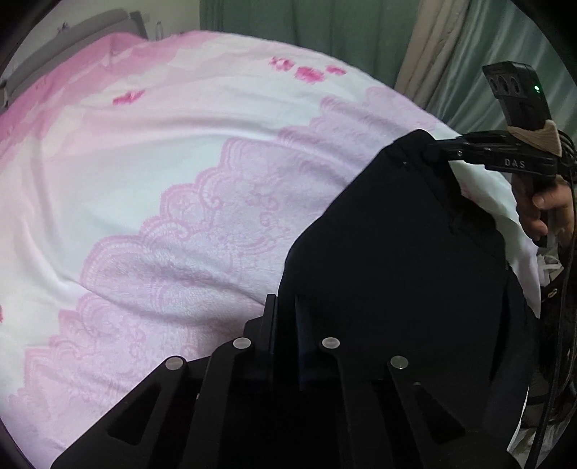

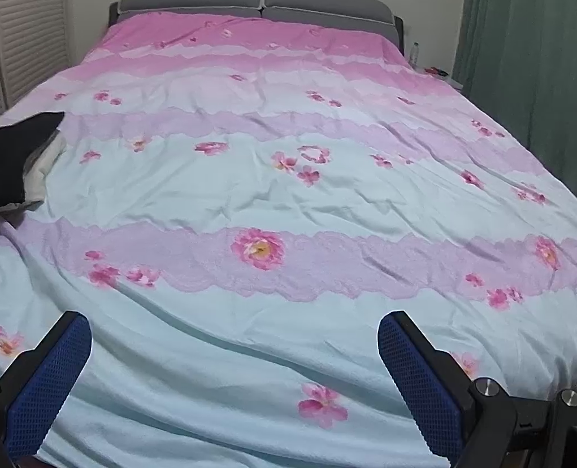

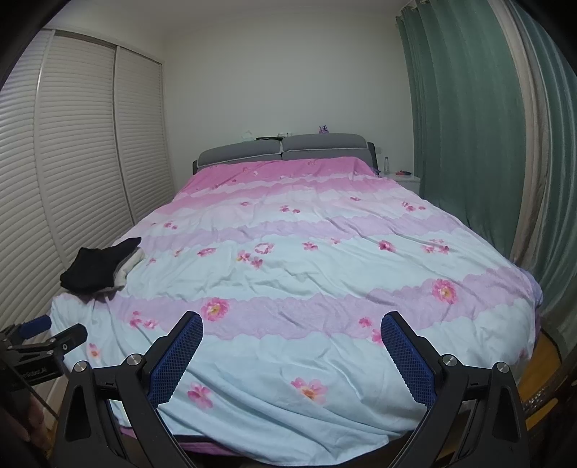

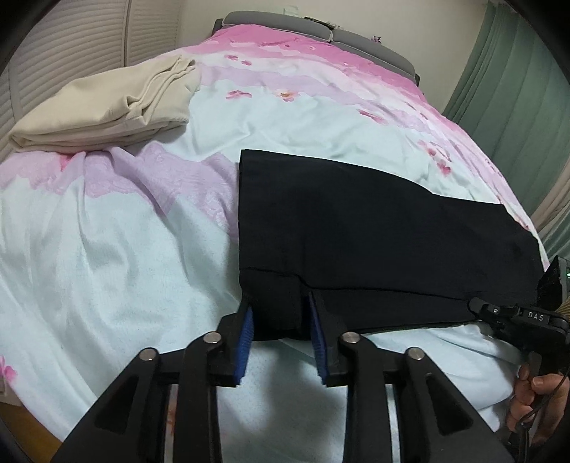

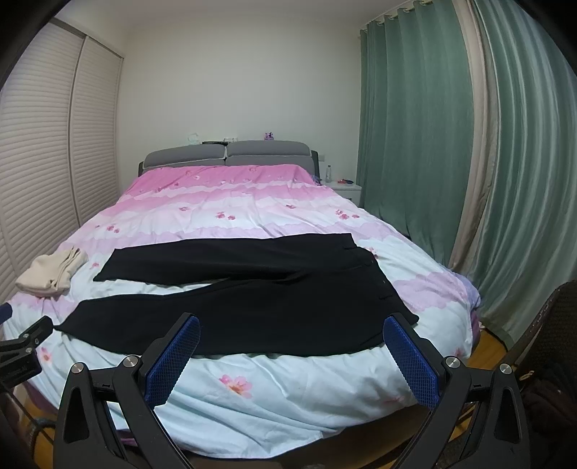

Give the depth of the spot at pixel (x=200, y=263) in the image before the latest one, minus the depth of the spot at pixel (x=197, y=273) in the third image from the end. -45.6 cm.
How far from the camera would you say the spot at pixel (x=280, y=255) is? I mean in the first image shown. 14.6 cm.
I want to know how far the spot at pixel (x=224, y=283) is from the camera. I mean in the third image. 57.3 cm.
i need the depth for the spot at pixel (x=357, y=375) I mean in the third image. 30.6 cm.
